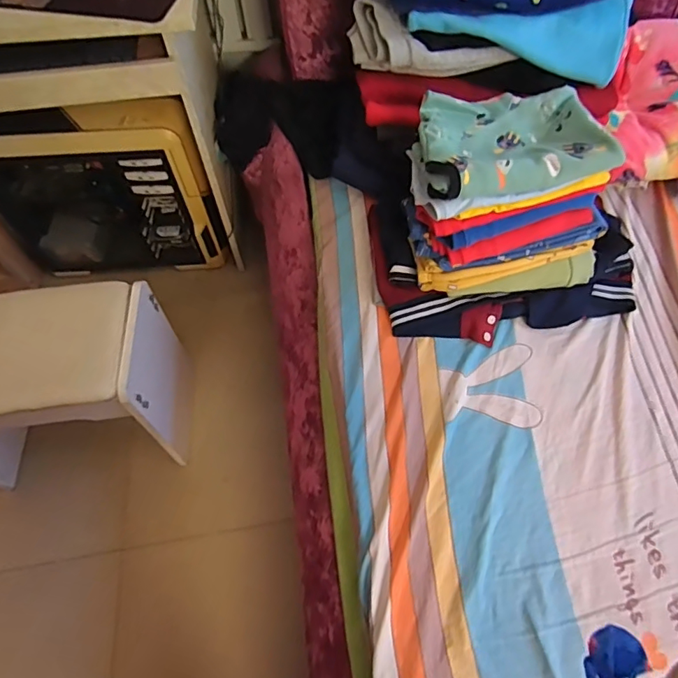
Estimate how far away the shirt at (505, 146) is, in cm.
75.7
